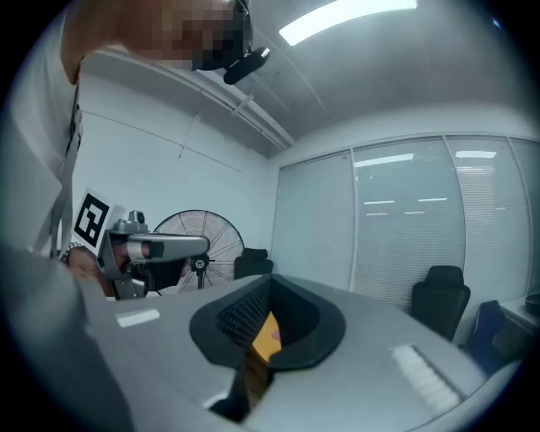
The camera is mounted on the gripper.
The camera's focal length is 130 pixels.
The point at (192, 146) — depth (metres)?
1.36 metres
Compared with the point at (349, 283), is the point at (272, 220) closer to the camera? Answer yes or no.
no
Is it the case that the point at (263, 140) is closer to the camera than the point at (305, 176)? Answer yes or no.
no
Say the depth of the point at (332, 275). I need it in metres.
1.22 metres
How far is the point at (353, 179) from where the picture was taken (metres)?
1.26 metres
